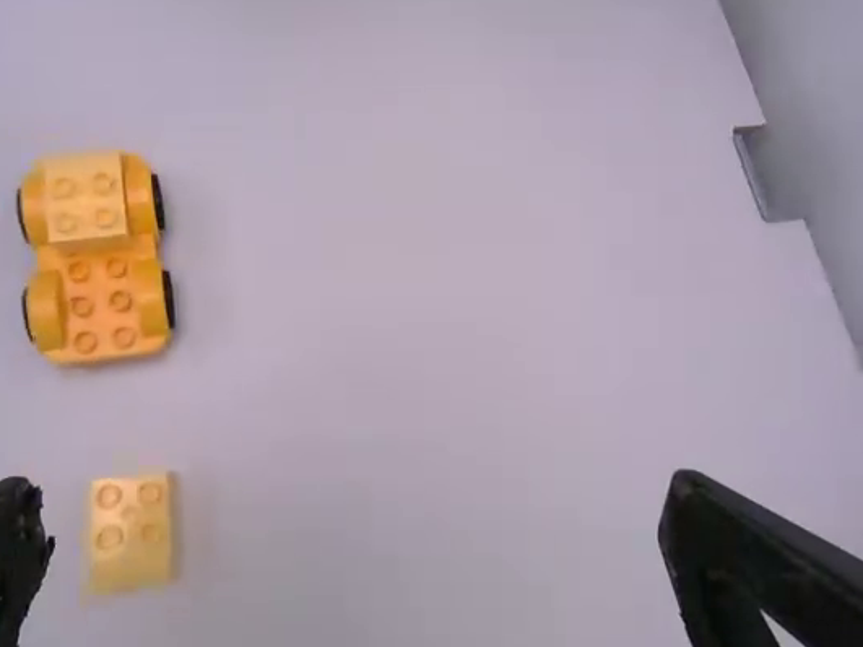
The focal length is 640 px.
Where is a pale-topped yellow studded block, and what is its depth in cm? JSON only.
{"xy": [130, 534], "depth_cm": 25.4}
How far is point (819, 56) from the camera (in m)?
0.394
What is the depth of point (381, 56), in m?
0.365
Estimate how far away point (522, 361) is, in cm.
32.9
